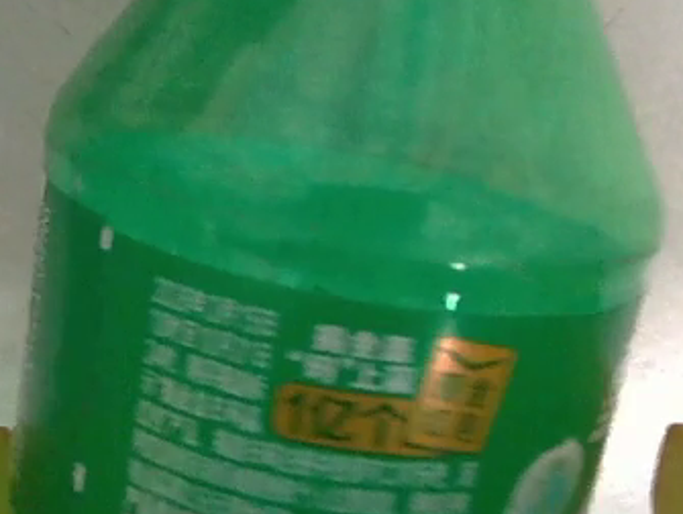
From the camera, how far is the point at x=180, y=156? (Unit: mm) Approximately 64 millimetres
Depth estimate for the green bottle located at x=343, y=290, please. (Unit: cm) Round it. Approximately 6 centimetres
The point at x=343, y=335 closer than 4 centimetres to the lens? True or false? False
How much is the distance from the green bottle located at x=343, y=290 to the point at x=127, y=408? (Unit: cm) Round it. Approximately 2 centimetres
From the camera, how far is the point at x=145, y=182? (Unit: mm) Approximately 64 millimetres
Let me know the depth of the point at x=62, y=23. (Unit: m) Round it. Approximately 0.11 metres
